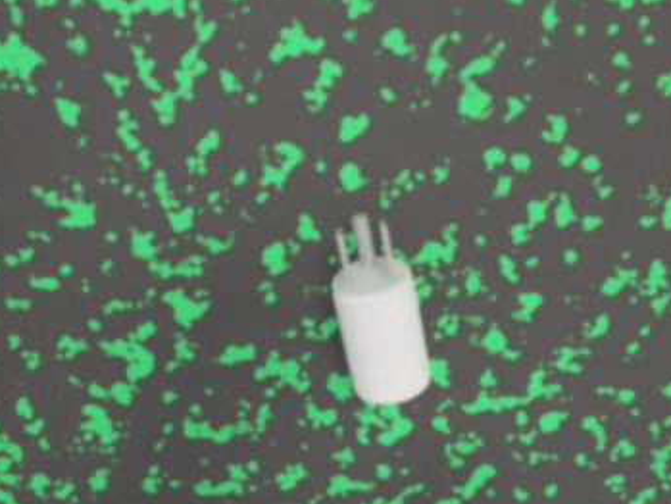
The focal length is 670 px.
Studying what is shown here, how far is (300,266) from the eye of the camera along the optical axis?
0.220 m

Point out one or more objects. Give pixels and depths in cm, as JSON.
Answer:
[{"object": "plug", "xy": [379, 322], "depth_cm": 19.2}]

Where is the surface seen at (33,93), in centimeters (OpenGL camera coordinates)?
(-8.9, 4.7, -19.9)

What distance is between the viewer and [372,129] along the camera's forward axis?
0.205 m

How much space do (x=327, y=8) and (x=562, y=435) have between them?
0.169 meters

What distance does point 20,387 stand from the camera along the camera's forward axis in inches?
9.20

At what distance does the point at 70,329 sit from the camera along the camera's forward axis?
0.226m

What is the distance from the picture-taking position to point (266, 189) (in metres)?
0.211

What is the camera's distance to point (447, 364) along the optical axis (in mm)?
234

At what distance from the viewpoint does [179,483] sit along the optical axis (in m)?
0.249

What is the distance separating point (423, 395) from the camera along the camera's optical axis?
0.238m

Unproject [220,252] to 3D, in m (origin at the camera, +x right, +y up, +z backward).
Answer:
(-0.037, 0.000, -0.218)
